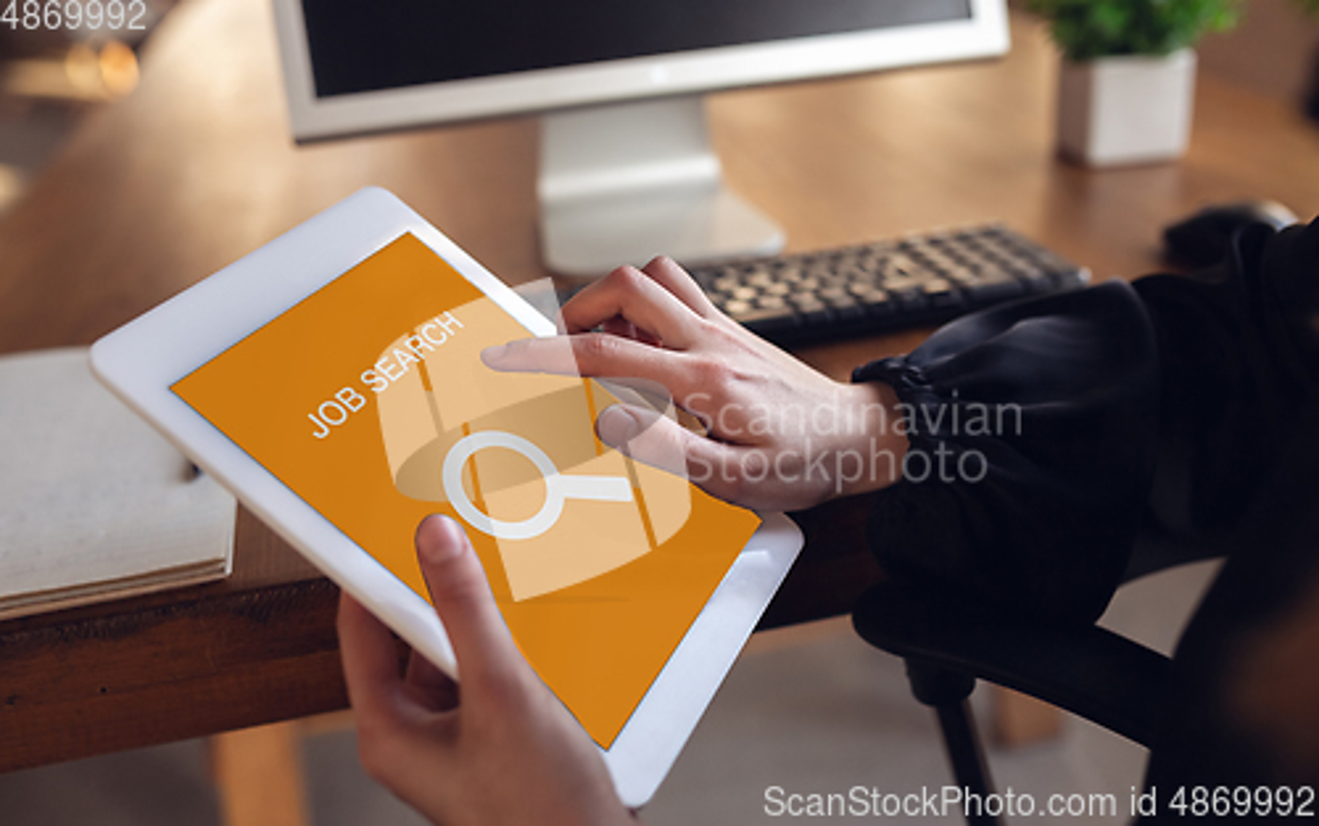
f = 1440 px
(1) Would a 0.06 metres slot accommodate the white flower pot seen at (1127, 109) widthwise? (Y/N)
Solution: N.
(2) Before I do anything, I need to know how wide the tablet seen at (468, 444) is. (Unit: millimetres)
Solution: 138 millimetres.
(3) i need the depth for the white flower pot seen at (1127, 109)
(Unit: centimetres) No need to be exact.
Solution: 105 centimetres.
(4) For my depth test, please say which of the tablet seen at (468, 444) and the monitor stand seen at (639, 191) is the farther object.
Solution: The monitor stand.
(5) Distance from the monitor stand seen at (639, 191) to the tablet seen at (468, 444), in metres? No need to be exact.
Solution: 0.44 metres.
